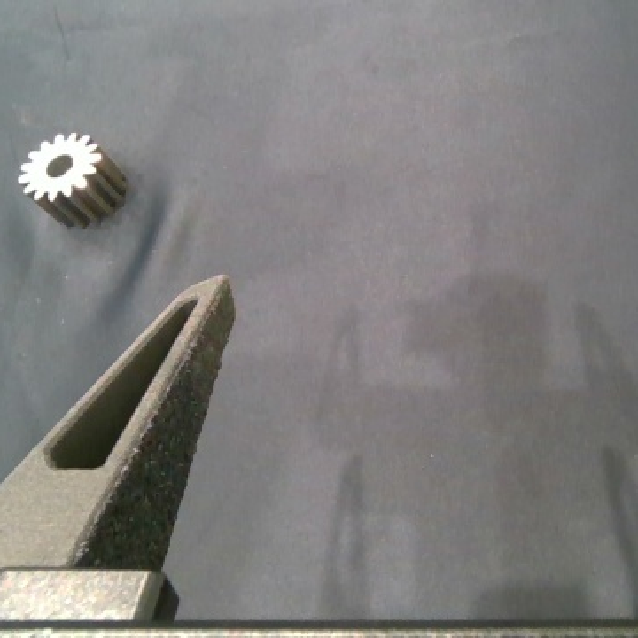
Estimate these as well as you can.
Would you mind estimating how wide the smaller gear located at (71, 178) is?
4.7 cm
